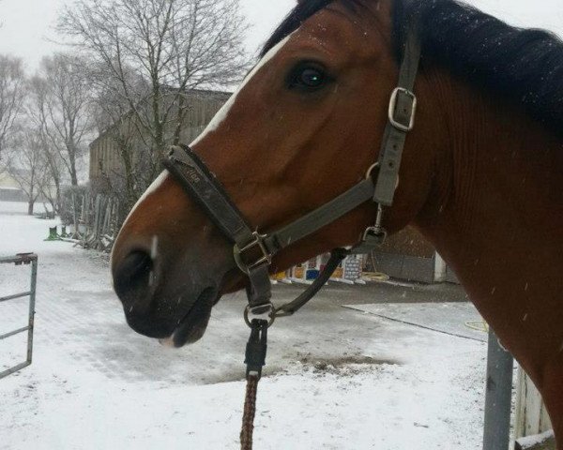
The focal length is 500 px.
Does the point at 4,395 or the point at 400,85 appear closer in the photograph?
the point at 400,85

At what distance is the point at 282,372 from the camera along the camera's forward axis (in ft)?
20.1

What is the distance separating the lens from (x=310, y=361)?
6.66 meters

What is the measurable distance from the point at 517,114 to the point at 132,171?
17.1 metres

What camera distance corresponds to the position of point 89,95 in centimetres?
1912

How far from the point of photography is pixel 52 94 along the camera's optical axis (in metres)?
36.2

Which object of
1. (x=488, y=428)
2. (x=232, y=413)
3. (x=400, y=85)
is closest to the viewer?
(x=400, y=85)

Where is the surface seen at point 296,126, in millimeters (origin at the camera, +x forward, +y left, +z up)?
(1416, -41, 281)

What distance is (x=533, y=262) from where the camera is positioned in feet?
4.55

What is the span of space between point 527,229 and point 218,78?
15843mm

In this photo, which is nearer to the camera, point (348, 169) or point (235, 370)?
point (348, 169)

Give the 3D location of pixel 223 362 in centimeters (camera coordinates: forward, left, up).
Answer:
(656, 76, -180)

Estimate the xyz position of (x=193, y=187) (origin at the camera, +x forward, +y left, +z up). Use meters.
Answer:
(1.40, 0.25, 0.10)

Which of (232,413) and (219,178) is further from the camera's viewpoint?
(232,413)

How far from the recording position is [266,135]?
1.43 m

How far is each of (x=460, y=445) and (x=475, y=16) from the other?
12.9 feet

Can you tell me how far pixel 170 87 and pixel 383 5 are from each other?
1562cm

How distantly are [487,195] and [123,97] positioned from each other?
1655 cm

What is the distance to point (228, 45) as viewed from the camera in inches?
629

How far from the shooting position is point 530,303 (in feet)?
4.54

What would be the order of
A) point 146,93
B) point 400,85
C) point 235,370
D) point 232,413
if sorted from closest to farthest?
1. point 400,85
2. point 232,413
3. point 235,370
4. point 146,93

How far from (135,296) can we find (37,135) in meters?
43.7

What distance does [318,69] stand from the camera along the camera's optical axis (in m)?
1.42
